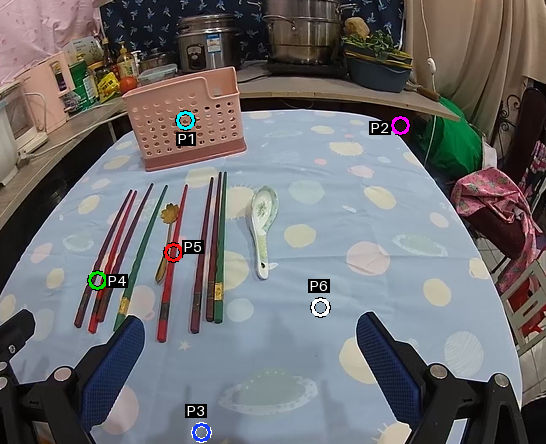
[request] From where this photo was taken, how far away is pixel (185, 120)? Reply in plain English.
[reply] Close to 38.6 centimeters.
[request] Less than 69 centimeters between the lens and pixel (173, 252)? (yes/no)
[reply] Yes
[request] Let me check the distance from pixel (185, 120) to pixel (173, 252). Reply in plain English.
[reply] Close to 23.1 centimeters.
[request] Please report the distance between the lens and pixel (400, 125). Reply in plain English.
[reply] 79.1 centimeters, roughly.
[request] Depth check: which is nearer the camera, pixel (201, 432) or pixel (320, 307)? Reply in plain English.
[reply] It's pixel (201, 432).
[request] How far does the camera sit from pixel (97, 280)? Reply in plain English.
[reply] Pixel (97, 280) sits about 25.1 centimeters away.
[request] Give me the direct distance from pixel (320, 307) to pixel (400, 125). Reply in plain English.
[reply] About 81.1 centimeters.
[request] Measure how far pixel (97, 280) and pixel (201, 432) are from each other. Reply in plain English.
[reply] Roughly 20.8 centimeters.
